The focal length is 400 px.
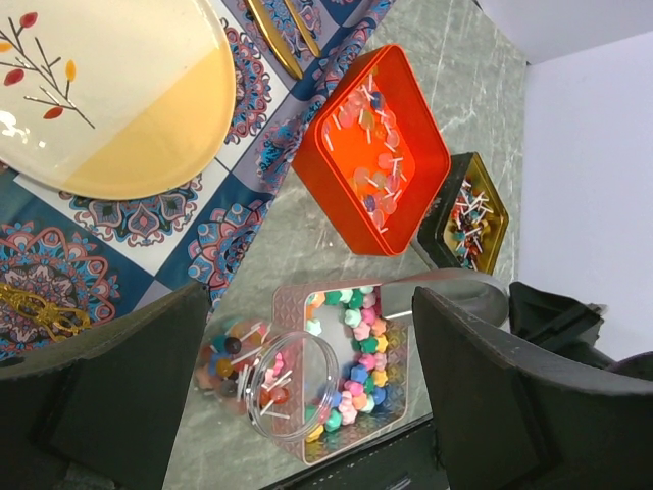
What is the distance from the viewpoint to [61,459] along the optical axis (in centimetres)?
7.0

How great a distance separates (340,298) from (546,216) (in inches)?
25.51

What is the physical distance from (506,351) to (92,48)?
32.8 centimetres

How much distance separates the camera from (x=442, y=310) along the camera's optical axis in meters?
0.115

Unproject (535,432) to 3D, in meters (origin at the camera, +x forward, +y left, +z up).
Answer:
(0.064, -0.034, -0.030)

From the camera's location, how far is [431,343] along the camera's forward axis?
12.5cm

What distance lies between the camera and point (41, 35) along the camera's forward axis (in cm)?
26.1

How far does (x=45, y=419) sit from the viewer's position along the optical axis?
64 mm

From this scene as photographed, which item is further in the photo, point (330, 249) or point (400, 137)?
point (400, 137)

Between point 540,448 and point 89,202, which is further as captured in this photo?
point 89,202

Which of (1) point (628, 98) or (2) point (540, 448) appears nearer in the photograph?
(2) point (540, 448)

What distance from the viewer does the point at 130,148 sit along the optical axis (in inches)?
11.84

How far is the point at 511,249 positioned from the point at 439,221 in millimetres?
388

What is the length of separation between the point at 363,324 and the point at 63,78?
1.228ft

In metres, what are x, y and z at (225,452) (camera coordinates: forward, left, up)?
(0.376, 0.094, -0.194)

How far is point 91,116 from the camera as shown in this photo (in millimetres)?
282

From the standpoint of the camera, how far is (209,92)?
0.343 meters

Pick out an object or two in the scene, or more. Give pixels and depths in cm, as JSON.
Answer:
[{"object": "dark tin", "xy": [470, 212], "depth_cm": 66.8}, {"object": "orange tin", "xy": [373, 153], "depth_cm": 50.8}]
